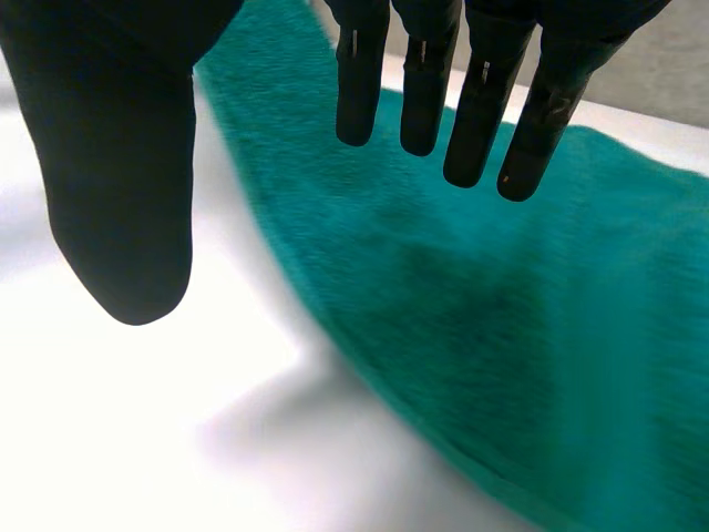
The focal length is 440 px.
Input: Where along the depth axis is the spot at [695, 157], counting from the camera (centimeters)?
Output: 47.8 cm
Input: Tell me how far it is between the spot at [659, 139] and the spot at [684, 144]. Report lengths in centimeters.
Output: 2.6 cm
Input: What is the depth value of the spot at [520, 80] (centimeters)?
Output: 69.4 cm
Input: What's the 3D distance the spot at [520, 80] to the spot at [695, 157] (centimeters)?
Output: 30.0 cm
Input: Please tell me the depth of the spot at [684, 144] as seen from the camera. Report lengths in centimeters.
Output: 51.0 cm
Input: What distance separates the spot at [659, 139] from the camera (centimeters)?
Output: 52.0 cm
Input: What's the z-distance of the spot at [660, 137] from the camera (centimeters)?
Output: 52.4 cm
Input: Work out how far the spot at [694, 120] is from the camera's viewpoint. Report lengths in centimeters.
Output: 56.6 cm
